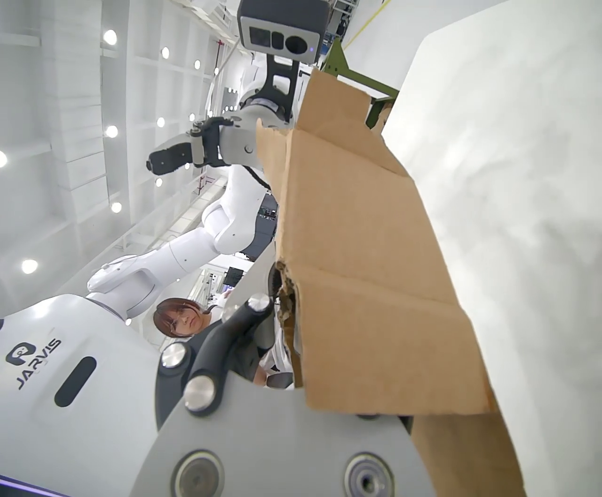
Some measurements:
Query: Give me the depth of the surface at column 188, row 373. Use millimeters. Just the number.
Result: 67
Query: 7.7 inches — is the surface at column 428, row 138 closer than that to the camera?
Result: nope
